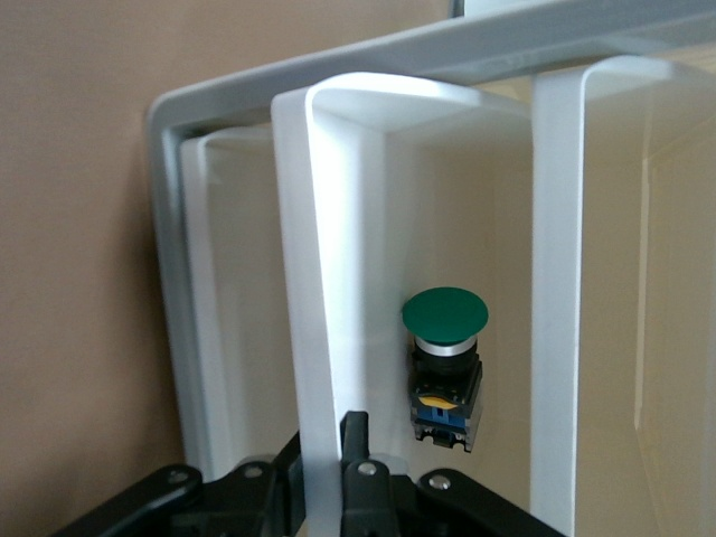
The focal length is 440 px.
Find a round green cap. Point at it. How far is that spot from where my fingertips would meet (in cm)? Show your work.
Where the fingertips would meet: at (334, 437), depth ≈ 16.4 cm
Round green cap: at (441, 313), depth ≈ 20.2 cm
Forward = object depth - fingertip depth = 20.2 - 16.4 = 3.8 cm
Right of the fingertips ≈ 4.8 cm
Down from the fingertips ≈ -4.3 cm
Total distance = sqrt(forward^2 + right^2 + down^2) = sqrt(3.8^2 + 4.8^2 + (-4.3)^2) = 7.5 cm
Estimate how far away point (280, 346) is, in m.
0.223
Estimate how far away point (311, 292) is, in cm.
12.6
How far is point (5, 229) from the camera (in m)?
0.136
